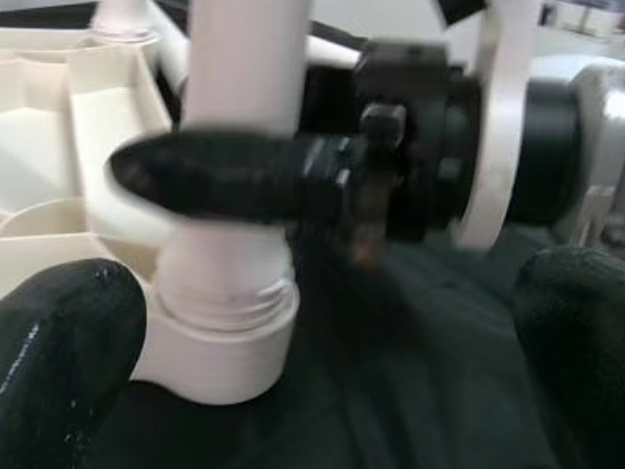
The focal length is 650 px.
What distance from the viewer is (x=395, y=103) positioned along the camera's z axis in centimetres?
18.8

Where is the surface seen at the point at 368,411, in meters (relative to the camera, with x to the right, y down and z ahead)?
(0.021, 0.066, 0.243)

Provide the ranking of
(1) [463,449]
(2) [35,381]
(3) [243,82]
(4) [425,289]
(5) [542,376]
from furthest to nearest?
(4) [425,289], (1) [463,449], (3) [243,82], (5) [542,376], (2) [35,381]

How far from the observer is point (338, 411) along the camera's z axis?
241 mm

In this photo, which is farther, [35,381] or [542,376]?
[542,376]

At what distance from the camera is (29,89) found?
0.395 meters

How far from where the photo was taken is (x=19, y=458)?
6.0cm

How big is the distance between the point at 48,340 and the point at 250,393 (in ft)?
0.565

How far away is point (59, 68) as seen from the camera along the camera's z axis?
40.2 cm

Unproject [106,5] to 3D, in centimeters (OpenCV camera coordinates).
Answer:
(-12.2, -13.5, 37.1)

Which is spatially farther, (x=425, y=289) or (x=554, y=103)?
(x=425, y=289)

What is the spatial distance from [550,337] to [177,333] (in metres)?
0.153

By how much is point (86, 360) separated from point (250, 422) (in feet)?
0.523

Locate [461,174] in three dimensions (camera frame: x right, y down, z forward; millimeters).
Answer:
(42, -17, 186)

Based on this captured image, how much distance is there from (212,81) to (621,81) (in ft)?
0.385

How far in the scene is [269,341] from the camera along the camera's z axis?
0.746ft

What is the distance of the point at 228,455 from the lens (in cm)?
21.5

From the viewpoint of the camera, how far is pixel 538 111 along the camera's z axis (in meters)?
0.187

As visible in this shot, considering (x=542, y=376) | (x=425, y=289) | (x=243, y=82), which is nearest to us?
(x=542, y=376)

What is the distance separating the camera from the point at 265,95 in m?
0.169

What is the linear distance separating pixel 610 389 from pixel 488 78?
0.120m

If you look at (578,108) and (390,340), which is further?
(390,340)

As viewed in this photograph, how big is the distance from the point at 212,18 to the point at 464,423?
17.1 cm
